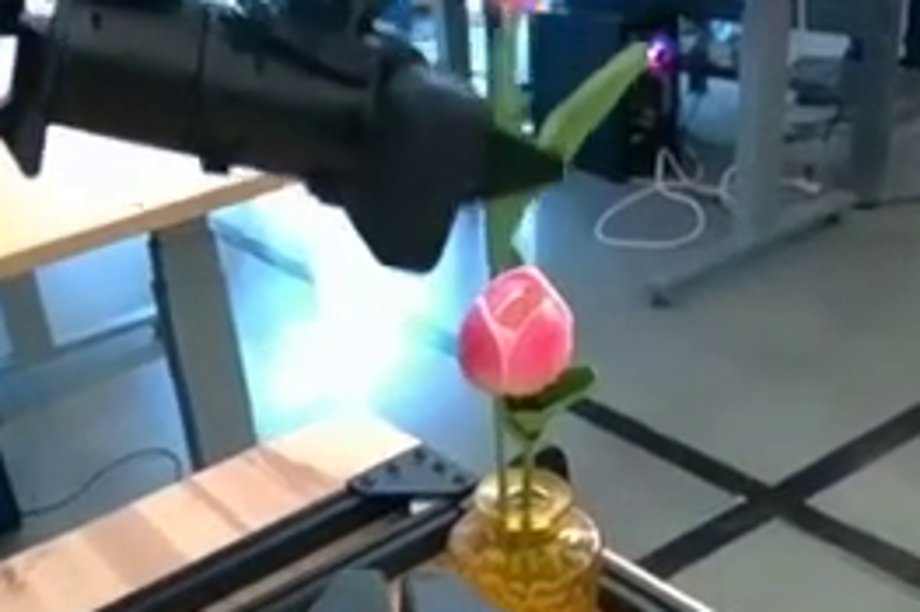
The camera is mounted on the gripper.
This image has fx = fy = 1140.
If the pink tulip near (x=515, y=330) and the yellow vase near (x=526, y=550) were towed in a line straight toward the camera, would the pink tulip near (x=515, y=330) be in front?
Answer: yes
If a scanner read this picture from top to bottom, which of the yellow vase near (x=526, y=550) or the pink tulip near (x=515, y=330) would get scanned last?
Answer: the yellow vase
